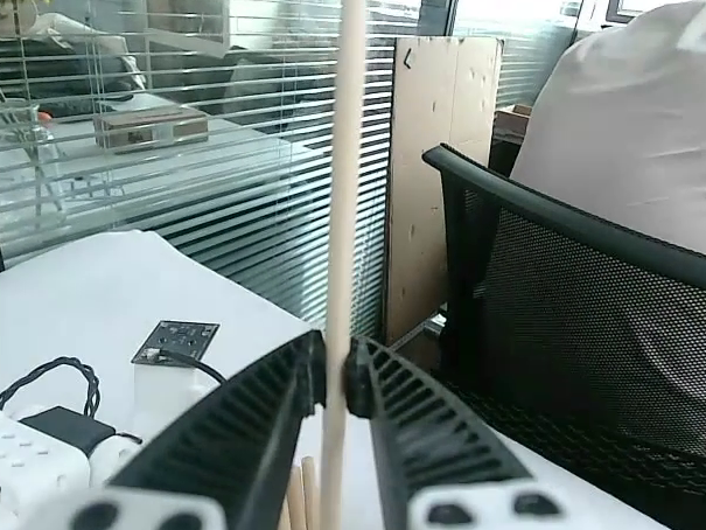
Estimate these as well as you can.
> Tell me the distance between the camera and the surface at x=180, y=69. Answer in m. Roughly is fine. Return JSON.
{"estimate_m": 0.71}
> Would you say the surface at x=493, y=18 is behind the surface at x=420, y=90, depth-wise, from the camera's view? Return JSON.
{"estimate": true}
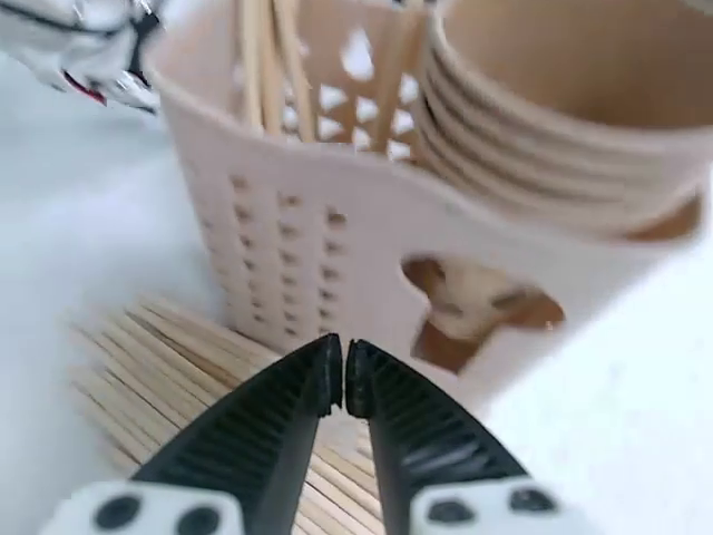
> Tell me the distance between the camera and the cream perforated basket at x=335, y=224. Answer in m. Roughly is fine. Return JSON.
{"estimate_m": 0.15}
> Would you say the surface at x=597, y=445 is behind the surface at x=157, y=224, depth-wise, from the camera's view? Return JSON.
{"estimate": false}
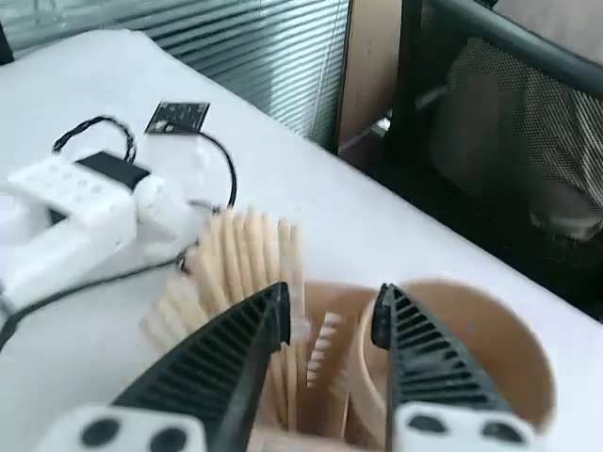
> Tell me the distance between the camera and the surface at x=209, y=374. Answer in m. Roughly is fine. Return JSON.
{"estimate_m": 0.09}
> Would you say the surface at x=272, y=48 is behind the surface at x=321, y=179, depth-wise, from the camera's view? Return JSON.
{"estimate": true}
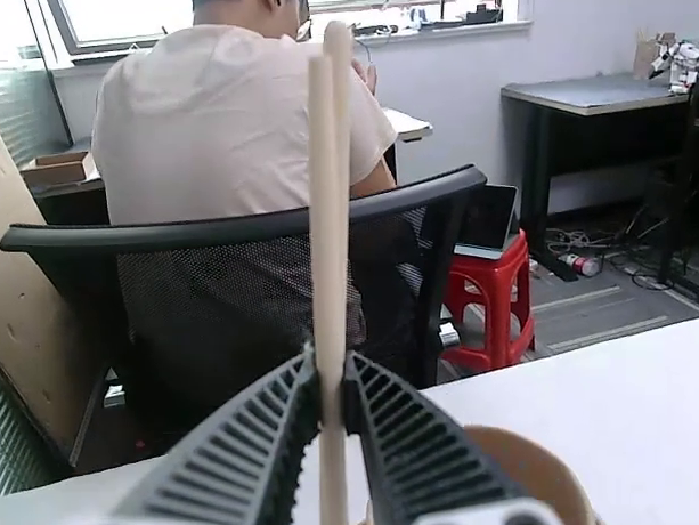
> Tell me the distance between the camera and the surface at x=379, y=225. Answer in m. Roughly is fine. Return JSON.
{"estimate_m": 0.57}
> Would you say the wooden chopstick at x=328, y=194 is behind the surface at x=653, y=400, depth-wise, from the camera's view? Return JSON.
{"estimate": false}
